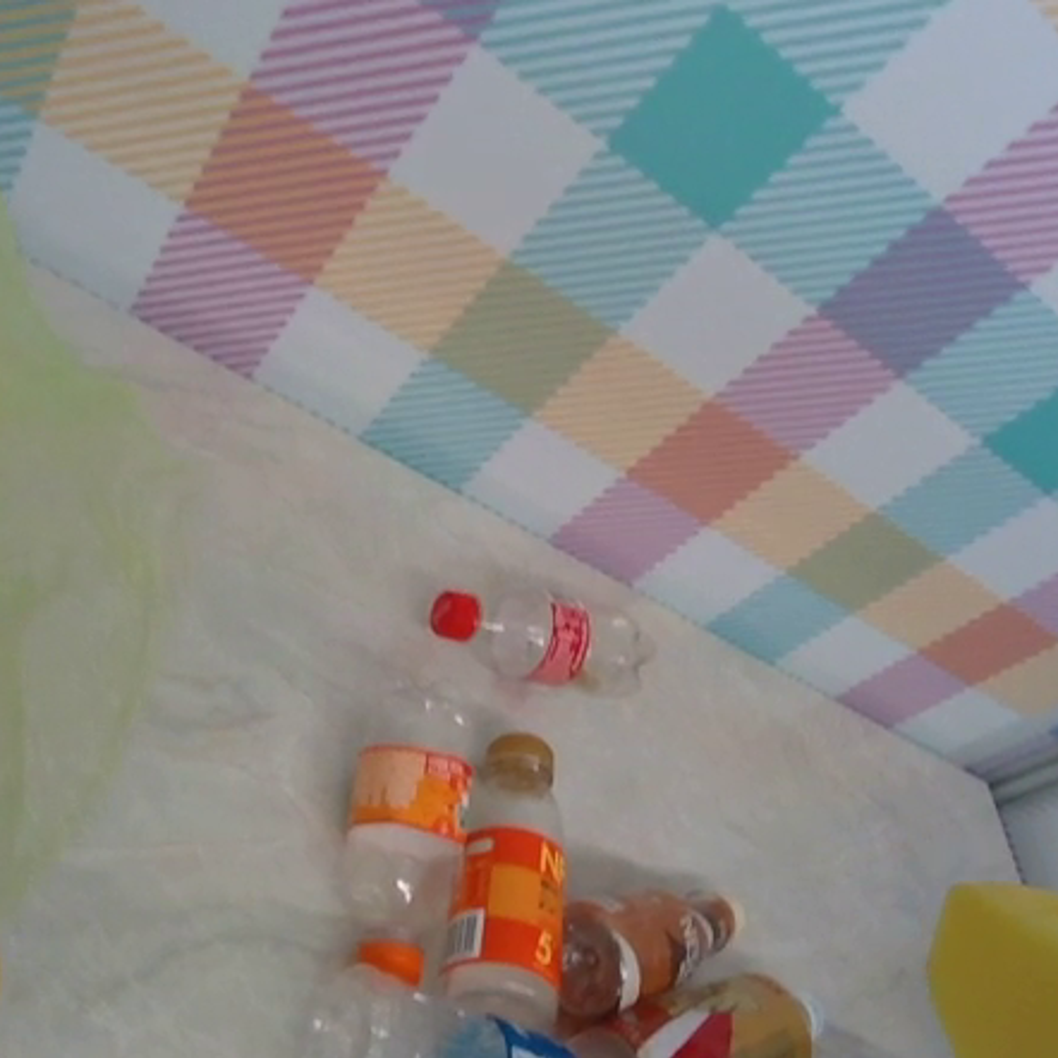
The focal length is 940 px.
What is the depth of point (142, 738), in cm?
44.8
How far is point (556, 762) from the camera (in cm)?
60.7
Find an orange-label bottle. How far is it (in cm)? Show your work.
Position in the image: (506, 910)
Edges: (457, 893), (561, 912)
Span in the image = √((561 - 457)² + (912 - 893)²) = 106 px
Actual span ≈ 5.2 cm
Distance = focal length × actual span / span in the image = 940 × 5.2 / 106 = 46.1 cm
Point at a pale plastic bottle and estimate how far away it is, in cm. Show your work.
Position in the image: (549, 640)
Edges: (533, 679), (548, 594)
Span in the image = √((548 - 533)² + (679 - 594)²) = 86 px
Actual span ≈ 5.4 cm
Distance = focal length × actual span / span in the image = 940 × 5.4 / 86 = 59.0 cm
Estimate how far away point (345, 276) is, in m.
0.584
